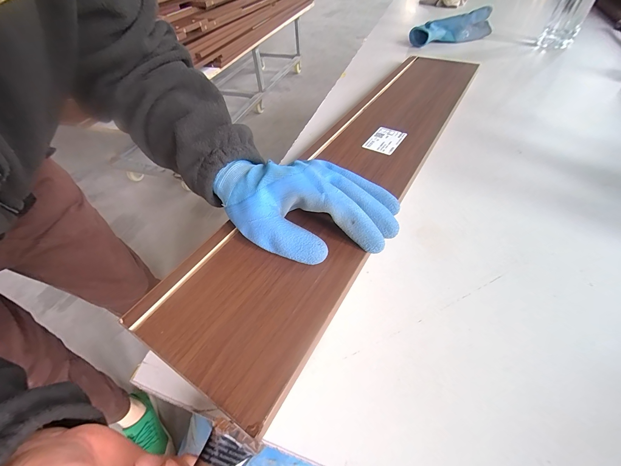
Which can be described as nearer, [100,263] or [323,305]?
[323,305]

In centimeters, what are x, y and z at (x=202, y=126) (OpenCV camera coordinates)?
(-10.5, -10.3, 26.2)

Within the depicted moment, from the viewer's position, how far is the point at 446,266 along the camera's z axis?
0.248 metres

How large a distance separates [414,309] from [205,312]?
16.9cm

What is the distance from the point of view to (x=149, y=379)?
19.7 centimetres

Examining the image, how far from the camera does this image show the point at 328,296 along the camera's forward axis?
0.701 feet

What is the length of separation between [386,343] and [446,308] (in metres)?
0.060

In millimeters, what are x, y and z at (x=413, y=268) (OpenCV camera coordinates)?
(95, 33, 249)

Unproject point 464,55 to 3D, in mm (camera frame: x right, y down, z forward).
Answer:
(403, -464, 703)

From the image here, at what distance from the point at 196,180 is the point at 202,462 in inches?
8.38

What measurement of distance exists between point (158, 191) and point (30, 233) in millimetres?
1251

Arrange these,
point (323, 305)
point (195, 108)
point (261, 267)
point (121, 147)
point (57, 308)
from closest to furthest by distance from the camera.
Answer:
point (323, 305) < point (261, 267) < point (195, 108) < point (57, 308) < point (121, 147)

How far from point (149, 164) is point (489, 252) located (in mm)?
1682

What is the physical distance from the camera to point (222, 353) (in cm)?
19.0

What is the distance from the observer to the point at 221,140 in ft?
0.835

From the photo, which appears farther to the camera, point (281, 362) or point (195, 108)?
point (195, 108)

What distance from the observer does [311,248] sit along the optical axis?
22.3 cm

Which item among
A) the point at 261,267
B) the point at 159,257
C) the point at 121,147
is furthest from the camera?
the point at 121,147

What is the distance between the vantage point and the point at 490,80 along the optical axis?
62.1 cm

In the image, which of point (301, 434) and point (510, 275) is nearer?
point (301, 434)

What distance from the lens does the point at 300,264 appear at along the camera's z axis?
0.235 m

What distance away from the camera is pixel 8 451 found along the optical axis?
13.8cm
